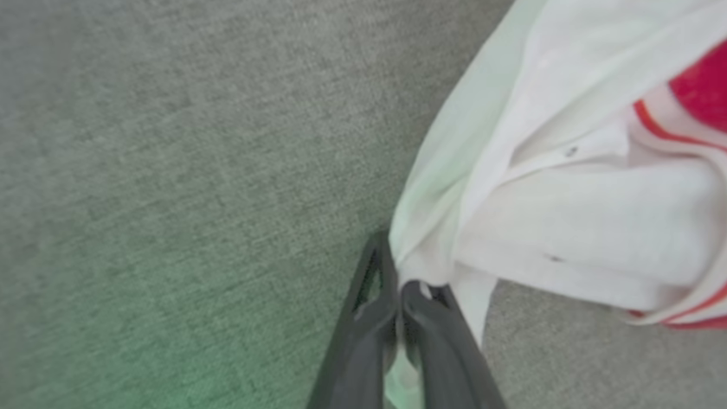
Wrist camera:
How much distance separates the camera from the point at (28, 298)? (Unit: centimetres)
approximately 9.8 cm
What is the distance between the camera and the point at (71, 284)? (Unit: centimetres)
approximately 9.9 cm
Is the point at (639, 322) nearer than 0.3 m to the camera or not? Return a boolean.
true
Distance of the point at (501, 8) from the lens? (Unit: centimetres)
approximately 10.8 cm
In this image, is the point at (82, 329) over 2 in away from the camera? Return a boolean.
true
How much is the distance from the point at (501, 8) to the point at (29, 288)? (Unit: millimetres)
approximately 130 mm
